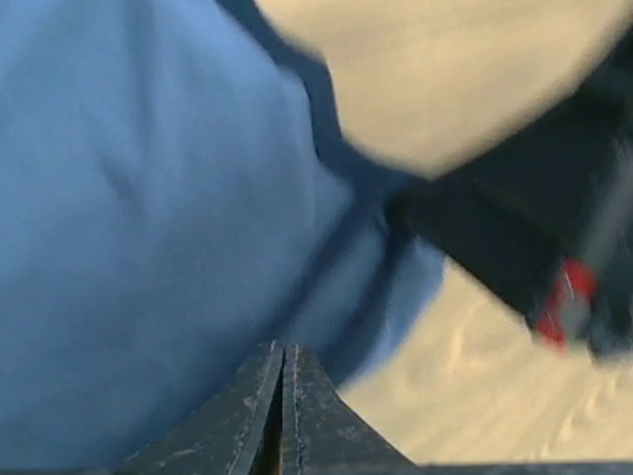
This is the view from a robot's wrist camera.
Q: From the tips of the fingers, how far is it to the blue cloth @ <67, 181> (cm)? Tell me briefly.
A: It measures 8.8 cm.
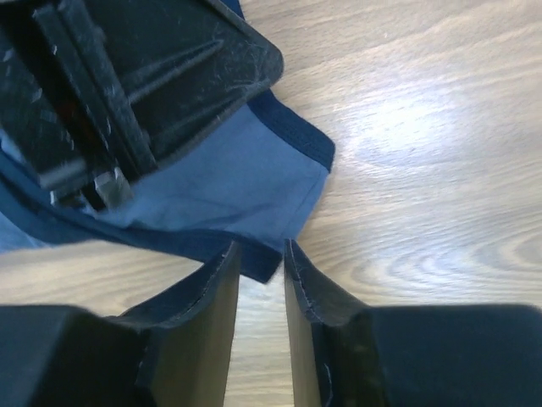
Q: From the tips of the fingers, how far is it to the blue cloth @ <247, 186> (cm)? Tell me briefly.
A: It measures 4.9 cm.
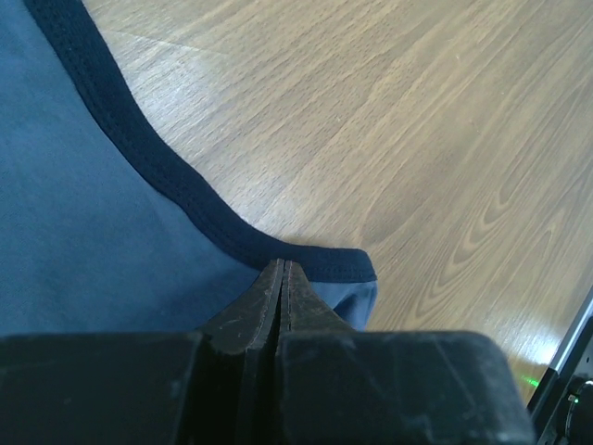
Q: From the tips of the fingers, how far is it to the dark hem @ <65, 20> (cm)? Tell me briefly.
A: It measures 11.2 cm.
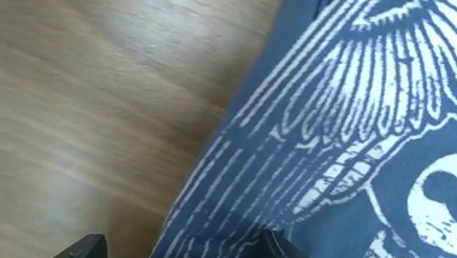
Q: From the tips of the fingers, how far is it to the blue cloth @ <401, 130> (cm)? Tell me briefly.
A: It measures 7.2 cm.
